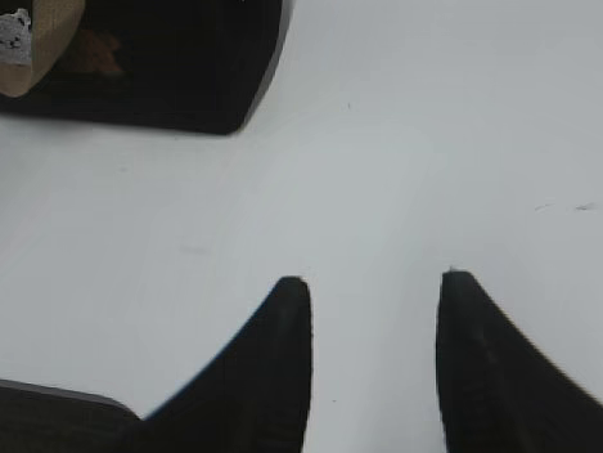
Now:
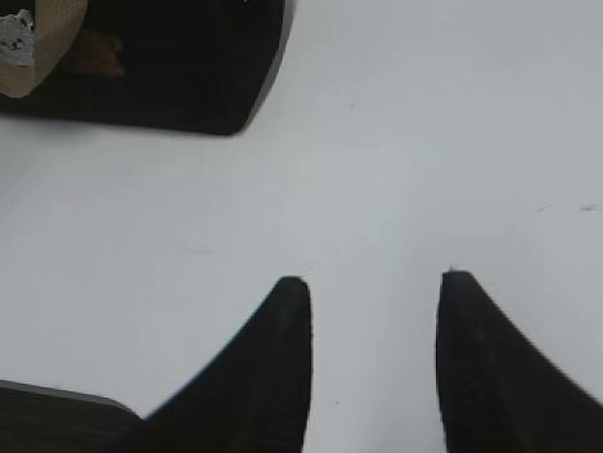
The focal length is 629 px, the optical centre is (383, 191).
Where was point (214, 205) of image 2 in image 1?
[211, 204]
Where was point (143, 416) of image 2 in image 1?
[142, 416]
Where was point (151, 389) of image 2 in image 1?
[149, 388]
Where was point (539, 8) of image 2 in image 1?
[536, 8]
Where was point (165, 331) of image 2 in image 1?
[163, 330]
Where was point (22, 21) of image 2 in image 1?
[20, 20]
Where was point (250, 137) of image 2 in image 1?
[247, 136]
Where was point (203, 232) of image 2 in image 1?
[201, 231]
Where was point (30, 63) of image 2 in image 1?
[27, 62]
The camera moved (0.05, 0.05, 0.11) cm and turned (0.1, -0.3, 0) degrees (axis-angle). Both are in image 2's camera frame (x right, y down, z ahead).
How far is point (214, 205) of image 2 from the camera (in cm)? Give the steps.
Match in image 1: (211, 204)
Lens distortion: small
With the camera's turn undone = (211, 204) rotated by (-0.1, 0.3, 0) degrees = (215, 205)
Disparity in x = 215 - 214 = 1 px, too small to triangulate
Estimated depth ~ 40.1 cm
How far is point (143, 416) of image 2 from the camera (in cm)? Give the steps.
Match in image 1: (142, 416)
Lens distortion: small
With the camera's turn undone = (142, 416) rotated by (-0.1, 0.3, 0) degrees = (146, 417)
Disparity in x = 146 - 143 = 3 px, too small to triangulate
Estimated depth ~ 33.0 cm
